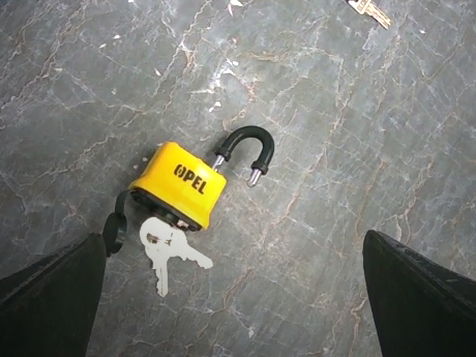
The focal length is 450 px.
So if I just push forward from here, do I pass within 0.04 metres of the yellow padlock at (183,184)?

no

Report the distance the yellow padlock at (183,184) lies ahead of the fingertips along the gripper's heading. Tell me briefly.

0.083 metres forward.

